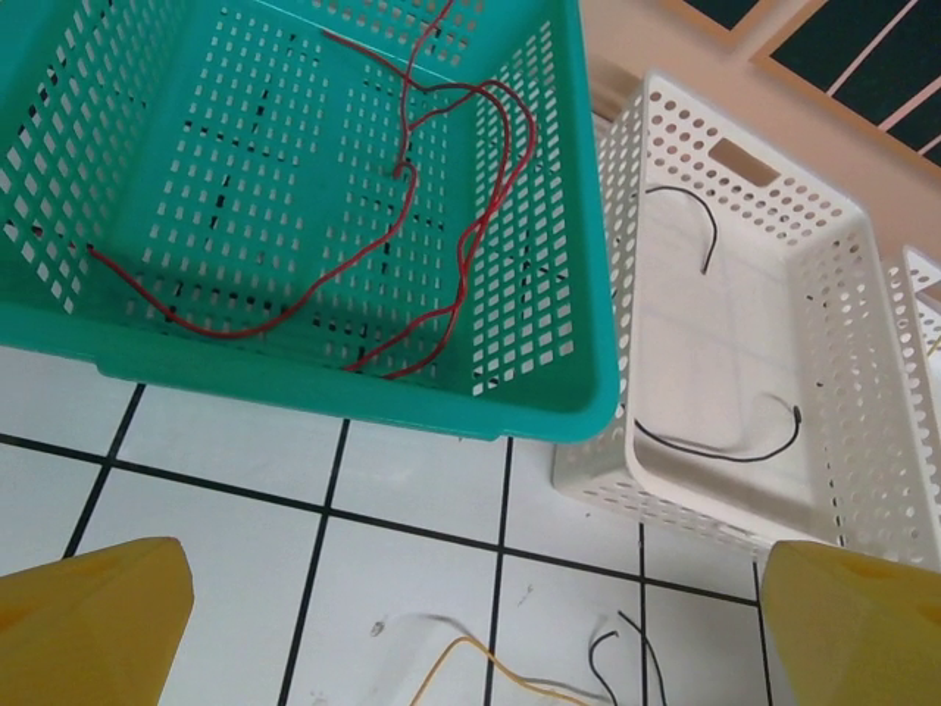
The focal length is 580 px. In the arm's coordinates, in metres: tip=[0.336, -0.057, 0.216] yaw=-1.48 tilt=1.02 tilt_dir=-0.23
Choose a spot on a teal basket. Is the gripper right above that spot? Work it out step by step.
Teal basket: at (368, 390)
Going straight down, the gripper lands at: (260, 624)
Offset right in the picture ≈ 0.009 m
Offset up in the picture ≈ 0.073 m
Picture right, in the arm's axes = (cos(yaw), sin(yaw)) = (cos(-1.48), sin(-1.48)) = (0.091, -0.996)
Picture up, in the arm's axes = (-sin(yaw), cos(yaw)) = (0.996, 0.091)
Move = offset right · picture right + offset up · picture up = 0.009 · (0.091, -0.996) + 0.073 · (0.996, 0.091) = (0.074, -0.002) m
New position = tip + move = (0.336, -0.057) + (0.074, -0.002) = (0.410, -0.059) m
Distance to move = √(0.074² + (-0.002)²) = 0.074 m
Lined up (within 0.02 m)? 0.074 ≥ 0.02, so no
